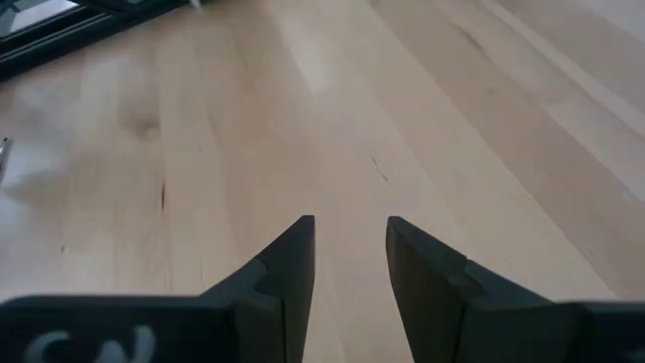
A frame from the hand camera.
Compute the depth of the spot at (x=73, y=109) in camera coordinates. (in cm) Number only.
35.6
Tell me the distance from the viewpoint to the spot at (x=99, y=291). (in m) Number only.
0.232
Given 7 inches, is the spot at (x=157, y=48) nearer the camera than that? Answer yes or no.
No
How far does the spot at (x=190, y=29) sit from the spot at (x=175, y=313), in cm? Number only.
42.2
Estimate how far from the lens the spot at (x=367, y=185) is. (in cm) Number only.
22.7
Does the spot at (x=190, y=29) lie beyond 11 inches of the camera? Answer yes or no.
Yes
